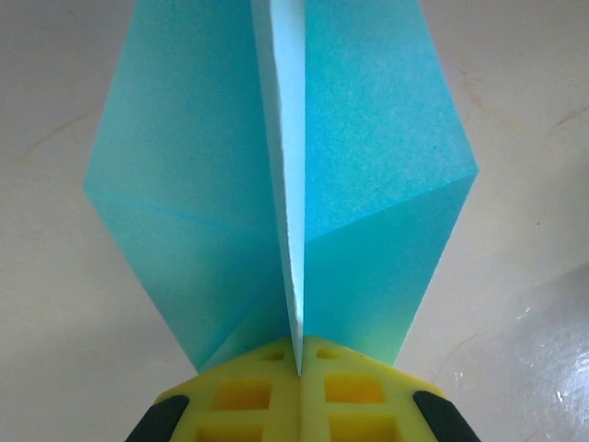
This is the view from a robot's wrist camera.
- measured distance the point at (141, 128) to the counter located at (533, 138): 13 cm
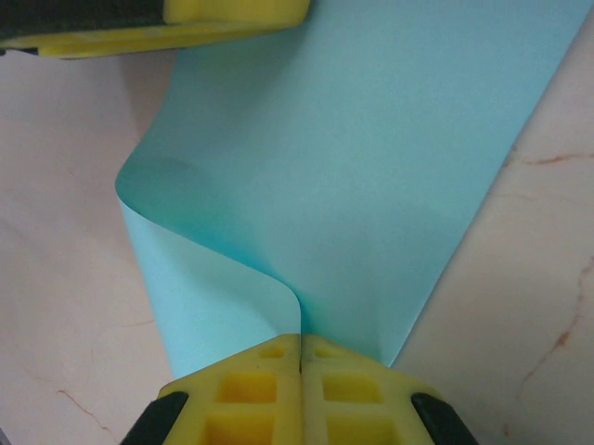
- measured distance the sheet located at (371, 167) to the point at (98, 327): 13 cm
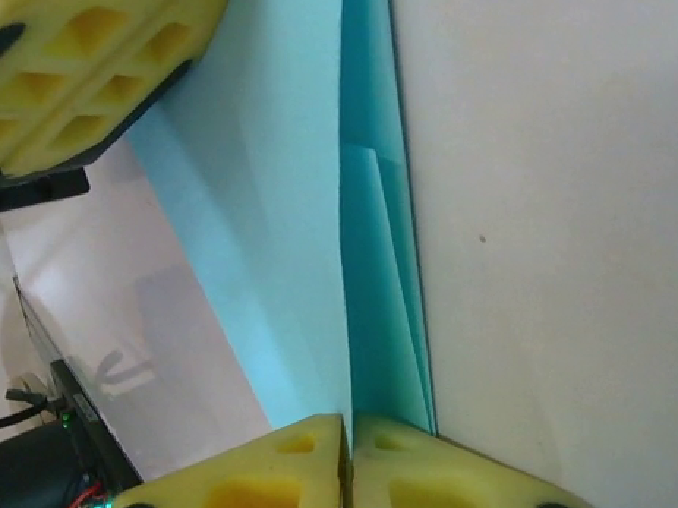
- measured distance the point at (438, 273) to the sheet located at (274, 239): 4 cm
